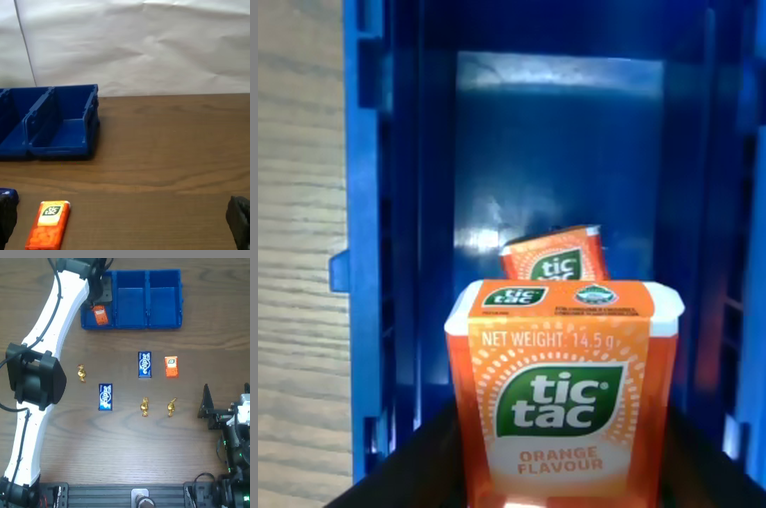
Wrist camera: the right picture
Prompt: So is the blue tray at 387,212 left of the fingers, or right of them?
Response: left

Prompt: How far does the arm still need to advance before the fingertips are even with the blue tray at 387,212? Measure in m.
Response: 0.021 m

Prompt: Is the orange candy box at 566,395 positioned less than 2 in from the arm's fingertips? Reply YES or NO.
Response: YES

